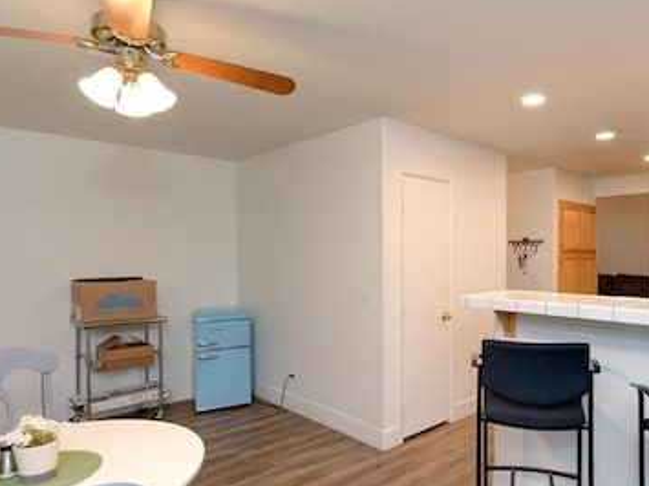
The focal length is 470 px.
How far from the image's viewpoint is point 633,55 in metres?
2.20

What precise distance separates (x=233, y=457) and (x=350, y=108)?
2.65 metres

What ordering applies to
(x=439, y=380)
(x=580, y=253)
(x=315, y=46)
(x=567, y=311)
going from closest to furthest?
(x=567, y=311) → (x=315, y=46) → (x=439, y=380) → (x=580, y=253)

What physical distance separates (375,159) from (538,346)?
81.7 inches

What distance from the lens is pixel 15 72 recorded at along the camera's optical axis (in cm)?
309

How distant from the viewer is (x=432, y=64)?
8.24ft

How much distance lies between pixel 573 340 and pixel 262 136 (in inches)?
120

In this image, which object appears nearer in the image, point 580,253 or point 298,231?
point 298,231

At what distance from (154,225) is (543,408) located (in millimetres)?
4076

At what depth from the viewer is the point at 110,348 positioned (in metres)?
4.47

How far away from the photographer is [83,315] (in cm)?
433

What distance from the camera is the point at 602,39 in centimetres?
206

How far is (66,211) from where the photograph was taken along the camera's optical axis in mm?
4607

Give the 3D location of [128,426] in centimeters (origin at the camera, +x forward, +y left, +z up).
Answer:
(207, 76, -75)

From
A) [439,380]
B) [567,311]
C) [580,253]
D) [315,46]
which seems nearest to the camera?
[567,311]

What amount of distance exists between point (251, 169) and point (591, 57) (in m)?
3.58

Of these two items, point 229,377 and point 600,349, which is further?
point 229,377

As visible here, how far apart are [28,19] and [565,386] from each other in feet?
9.25

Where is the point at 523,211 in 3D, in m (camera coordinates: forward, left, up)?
(5.56, -2.54, 0.41)

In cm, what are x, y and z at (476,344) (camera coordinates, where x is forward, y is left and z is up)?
(411, -143, -94)

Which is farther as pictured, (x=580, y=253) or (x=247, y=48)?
(x=580, y=253)

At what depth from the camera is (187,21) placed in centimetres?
226

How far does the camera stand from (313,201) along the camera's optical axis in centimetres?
426
